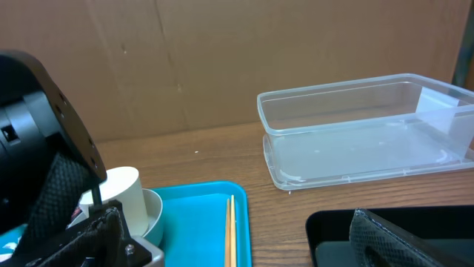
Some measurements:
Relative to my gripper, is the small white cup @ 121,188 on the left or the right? left
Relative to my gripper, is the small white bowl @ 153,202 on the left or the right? left
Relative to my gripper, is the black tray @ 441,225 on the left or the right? right
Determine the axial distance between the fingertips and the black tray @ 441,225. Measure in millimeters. 121 millimeters
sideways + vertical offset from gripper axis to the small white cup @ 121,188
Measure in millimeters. left by 146 millimeters; down by 120 millimeters
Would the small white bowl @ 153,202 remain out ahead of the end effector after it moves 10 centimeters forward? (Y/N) Y
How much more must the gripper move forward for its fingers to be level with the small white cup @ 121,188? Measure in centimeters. 17.4 centimeters
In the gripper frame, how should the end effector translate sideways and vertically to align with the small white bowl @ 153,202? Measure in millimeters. left by 114 millimeters; down by 156 millimeters
